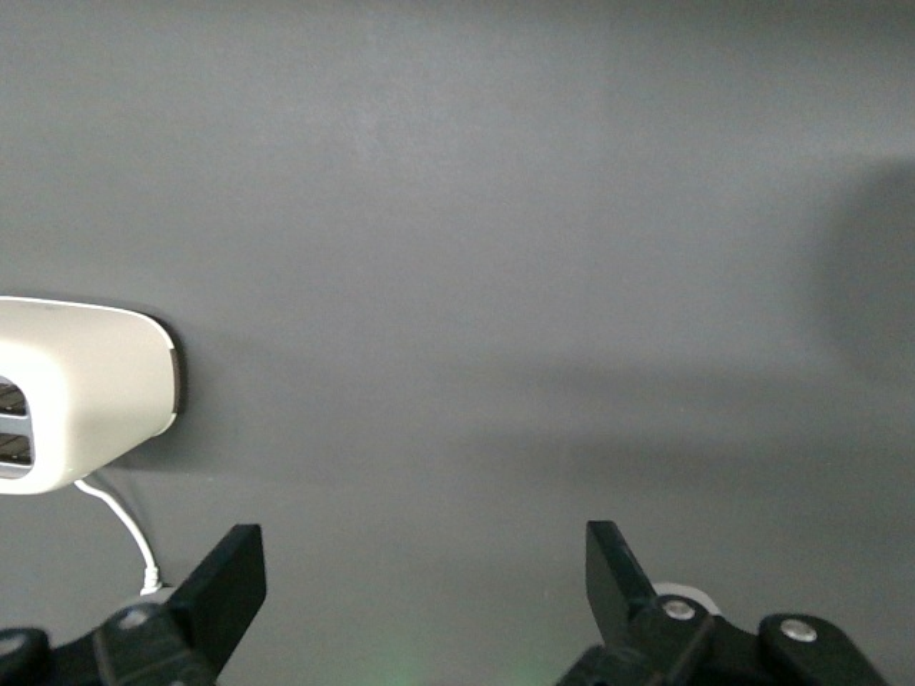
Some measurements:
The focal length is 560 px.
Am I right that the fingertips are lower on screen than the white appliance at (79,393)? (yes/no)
Yes
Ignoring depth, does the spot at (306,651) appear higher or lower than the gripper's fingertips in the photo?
Lower
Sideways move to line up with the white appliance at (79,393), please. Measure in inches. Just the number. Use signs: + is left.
11.4
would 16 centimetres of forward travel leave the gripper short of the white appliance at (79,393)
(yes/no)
Yes
